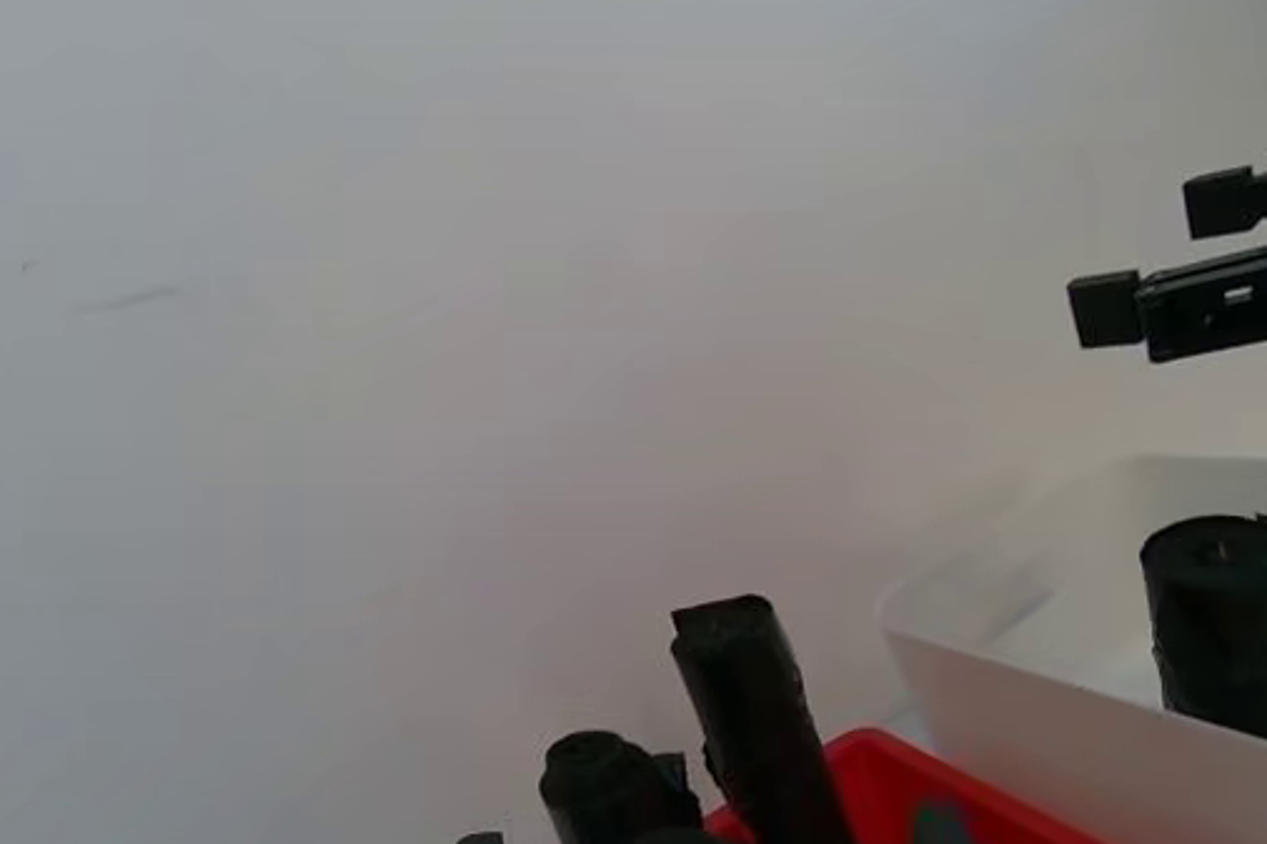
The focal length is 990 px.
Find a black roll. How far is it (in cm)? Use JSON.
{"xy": [732, 654], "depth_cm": 36.9}
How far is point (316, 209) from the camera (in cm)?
40.3
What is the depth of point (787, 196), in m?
0.502
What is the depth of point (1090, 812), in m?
0.389
